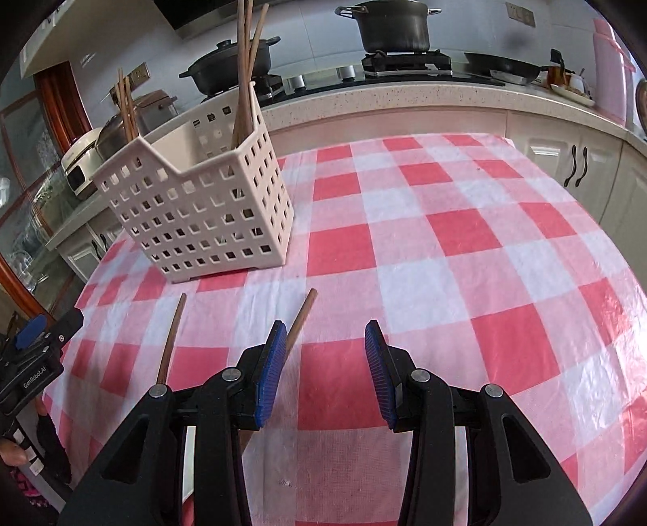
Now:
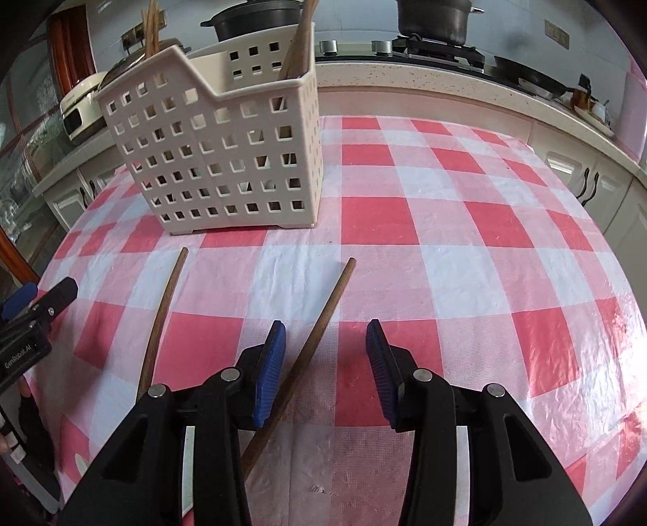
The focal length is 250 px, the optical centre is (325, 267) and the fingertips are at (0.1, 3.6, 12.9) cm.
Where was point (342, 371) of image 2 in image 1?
[303, 385]
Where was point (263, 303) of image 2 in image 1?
[244, 334]
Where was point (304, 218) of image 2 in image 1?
[273, 258]
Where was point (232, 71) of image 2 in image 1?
[198, 137]
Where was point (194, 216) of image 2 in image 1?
[187, 266]
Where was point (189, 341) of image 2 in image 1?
[190, 369]
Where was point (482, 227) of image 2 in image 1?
[442, 238]
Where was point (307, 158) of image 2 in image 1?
[262, 211]
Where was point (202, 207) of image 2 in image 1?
[192, 259]
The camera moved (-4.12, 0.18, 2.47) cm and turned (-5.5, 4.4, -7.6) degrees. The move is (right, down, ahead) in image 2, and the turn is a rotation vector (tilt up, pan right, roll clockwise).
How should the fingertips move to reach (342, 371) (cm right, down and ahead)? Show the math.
Same point in image 1: (303, 385)
Lens distortion: small
With the camera's turn undone = (303, 385) rotated by (5.5, -4.4, 7.6) degrees = (271, 353)
Shift in x = 271 − 342 = -71 px
Pixels from centre = 271 − 325 = -54 px
Depth = (focal length × move right − pixels from centre × move ahead) / shift = (250 × (-4.12) − (-54) × 2.47) / (-71) = (-1030 − (-133.38)) / (-71) = -896.62 / (-71) = 12.6 cm
Right of the camera ≈ 0.9 cm
Down from the camera ≈ 5.6 cm
Offset = (right, down, depth) − fingertips = (0.9, 5.6, 12.6) − (0.1, 3.6, 12.9) = (0.8, 2.0, -0.3) cm
If I closed now, would that point be between the fingertips? maybe
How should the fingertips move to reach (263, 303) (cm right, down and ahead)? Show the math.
Same point in image 1: (244, 334)
Lens distortion: too large to triangulate
Estimated depth ≈ 14.9 cm
Right of the camera = (x − centre x) × depth / focal length = (263 − 325) × 14.9 / 250 = -3.7 cm
Down from the camera = (y − centre y) × depth / focal length = (303 − 267) × 14.9 / 250 = 2.1 cm
Offset = (right, down, depth) − fingertips = (-3.7, 2.1, 14.9) − (0.1, 3.6, 12.9) = (-3.8, -1.5, 2.0) cm
If I closed now, would that point be between the fingertips? no
